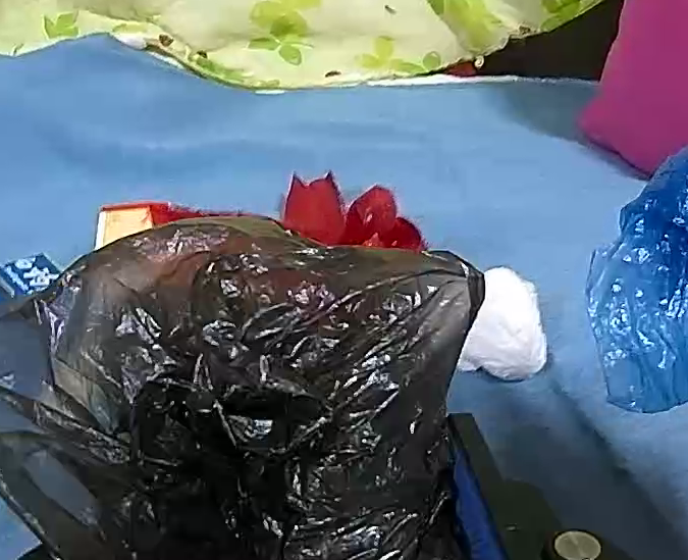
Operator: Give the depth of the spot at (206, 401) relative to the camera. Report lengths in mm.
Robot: Its depth is about 85 mm.
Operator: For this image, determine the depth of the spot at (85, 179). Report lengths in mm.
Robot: Estimated at 513 mm.
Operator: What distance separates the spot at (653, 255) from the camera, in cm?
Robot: Roughly 17.3 cm.
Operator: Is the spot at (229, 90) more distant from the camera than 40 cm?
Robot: Yep.
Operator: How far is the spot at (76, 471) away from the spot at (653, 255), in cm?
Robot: About 16.5 cm, straight-line.
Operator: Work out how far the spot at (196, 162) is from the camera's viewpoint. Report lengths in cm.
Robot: Close to 53.1 cm.
